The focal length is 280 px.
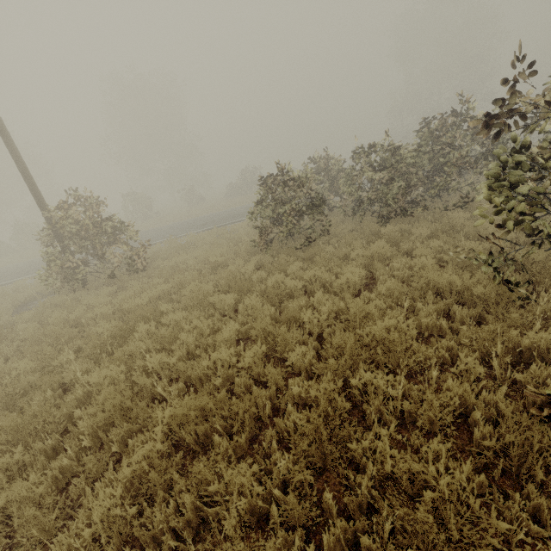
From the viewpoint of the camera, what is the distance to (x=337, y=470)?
306cm

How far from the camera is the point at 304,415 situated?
3.48 m

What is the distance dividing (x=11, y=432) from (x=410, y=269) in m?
7.95

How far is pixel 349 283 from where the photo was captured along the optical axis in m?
6.21

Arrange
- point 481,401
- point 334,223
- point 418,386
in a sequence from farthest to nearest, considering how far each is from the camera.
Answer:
point 334,223
point 418,386
point 481,401

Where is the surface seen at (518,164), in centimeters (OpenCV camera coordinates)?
(332, -152, 376)

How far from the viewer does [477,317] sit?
4.65 meters

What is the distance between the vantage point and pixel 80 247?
960cm

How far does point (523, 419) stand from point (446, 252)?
5012mm

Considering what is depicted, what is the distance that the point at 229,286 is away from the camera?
7.98m

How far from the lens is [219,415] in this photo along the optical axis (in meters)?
3.74

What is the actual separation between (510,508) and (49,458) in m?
5.48

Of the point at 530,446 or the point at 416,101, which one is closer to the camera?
the point at 530,446

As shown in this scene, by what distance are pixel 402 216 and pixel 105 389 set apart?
9544mm

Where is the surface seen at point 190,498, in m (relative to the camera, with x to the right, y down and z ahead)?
(-0.86, 2.26, 2.80)

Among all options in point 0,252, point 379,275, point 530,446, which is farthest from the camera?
point 0,252

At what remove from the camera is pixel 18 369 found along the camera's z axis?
18.0 ft

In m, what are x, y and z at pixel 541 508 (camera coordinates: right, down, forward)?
(2.25, 1.97, 2.33)

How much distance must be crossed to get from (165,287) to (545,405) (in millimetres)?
8110

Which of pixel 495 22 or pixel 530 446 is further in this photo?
pixel 495 22
